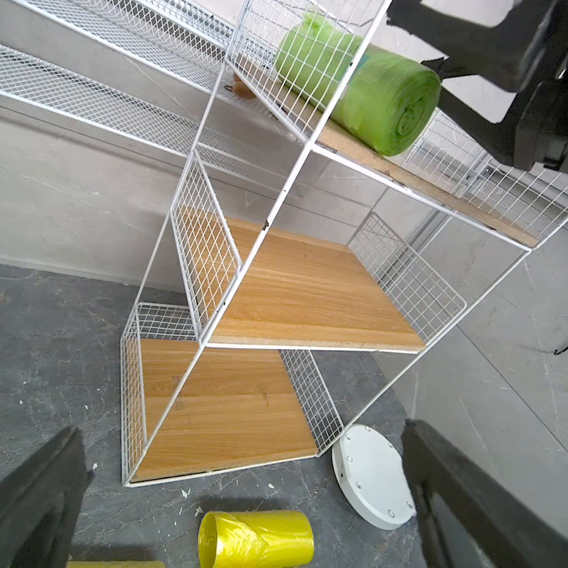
When the yellow roll seen at (258, 540) and the green roll seen at (386, 105) are slid together sideways, which edge of the green roll seen at (386, 105) makes contact, right or left? Left
If the green roll seen at (386, 105) were removed, would the number of items to the left of the gripper, from the camera's view, go down? No
Compared with the green roll seen at (386, 105), does the yellow roll seen at (258, 540) need the focus ring turned more toward infinity? Yes
If the photo is cropped starting at the lower edge, would the yellow roll seen at (258, 540) be removed before the green roll seen at (386, 105)? Yes
A gripper starting at the camera moves straight at a fixed speed. Which of the yellow roll seen at (258, 540) or the green roll seen at (386, 105) takes more time to reach? The yellow roll
